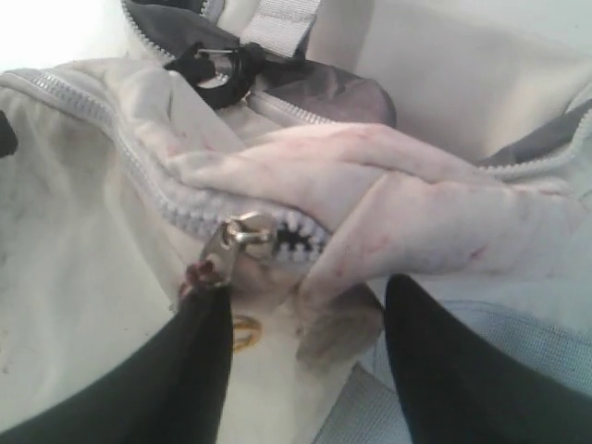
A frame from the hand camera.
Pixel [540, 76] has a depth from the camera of 21.4 centimeters.
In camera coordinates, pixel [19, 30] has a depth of 37.9 centimeters.
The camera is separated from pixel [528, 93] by 21.4 centimeters.
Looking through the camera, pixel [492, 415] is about 6.0 centimeters away.
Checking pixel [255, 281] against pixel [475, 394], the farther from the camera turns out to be pixel [255, 281].
